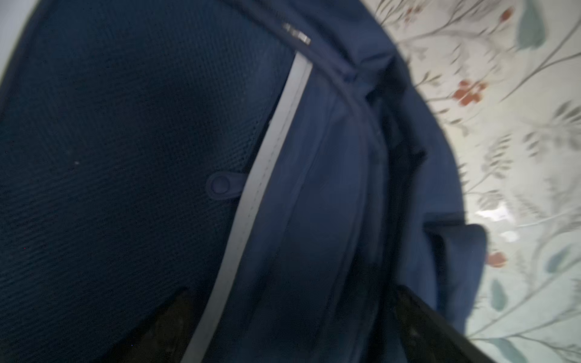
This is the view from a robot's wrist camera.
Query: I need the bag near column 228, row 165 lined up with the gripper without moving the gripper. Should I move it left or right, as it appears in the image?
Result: Right
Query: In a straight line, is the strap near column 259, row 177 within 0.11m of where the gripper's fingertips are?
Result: Yep
